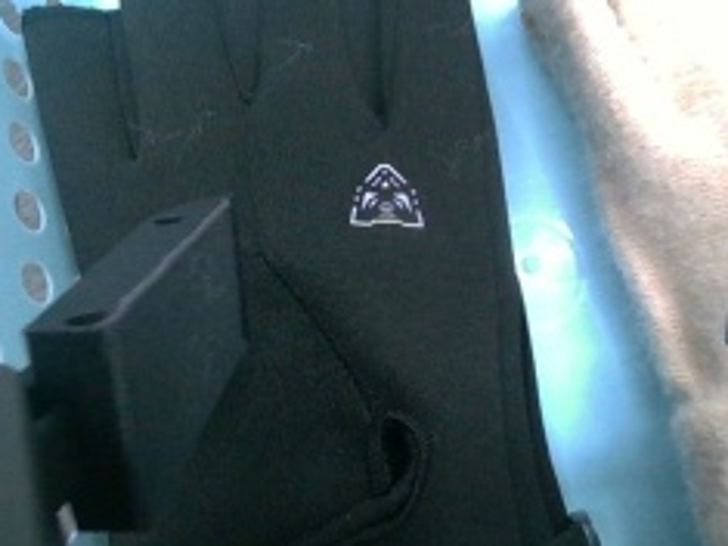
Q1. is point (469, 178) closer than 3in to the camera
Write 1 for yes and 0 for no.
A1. 0

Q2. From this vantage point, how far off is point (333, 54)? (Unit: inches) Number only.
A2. 5.8

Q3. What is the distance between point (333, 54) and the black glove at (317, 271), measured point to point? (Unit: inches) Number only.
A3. 1.9

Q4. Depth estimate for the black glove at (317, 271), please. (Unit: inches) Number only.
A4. 5.2

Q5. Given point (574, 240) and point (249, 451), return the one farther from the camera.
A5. point (574, 240)

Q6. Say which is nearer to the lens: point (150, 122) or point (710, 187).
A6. point (710, 187)

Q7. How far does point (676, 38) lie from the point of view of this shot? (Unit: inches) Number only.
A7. 5.1

